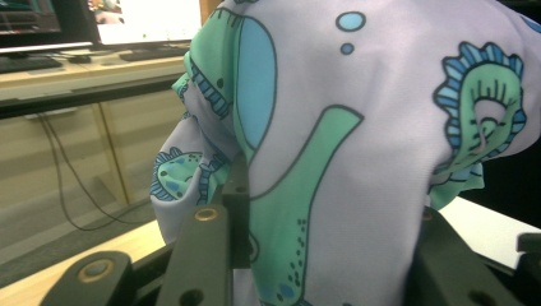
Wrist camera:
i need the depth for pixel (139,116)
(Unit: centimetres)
138.1 centimetres.
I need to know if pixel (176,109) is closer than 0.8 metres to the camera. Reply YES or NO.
NO.
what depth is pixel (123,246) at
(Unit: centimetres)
43.2 centimetres.
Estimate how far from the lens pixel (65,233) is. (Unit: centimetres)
120.4 centimetres.
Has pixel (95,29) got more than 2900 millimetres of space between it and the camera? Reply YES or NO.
NO.
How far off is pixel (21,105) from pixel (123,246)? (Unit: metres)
0.637 metres.
